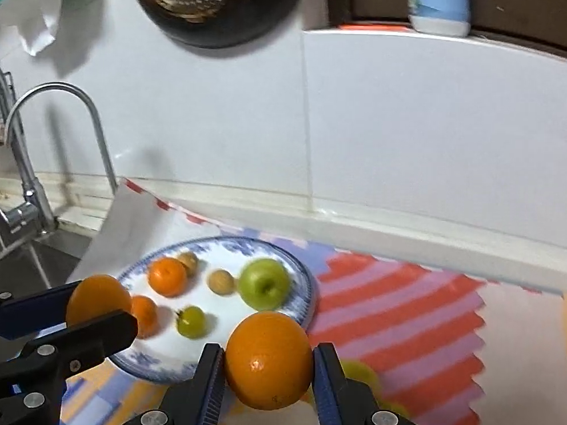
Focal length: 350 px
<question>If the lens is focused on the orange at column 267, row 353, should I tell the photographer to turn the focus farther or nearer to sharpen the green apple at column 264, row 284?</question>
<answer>farther</answer>
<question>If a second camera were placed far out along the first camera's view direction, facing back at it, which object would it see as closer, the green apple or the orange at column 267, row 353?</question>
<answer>the green apple</answer>
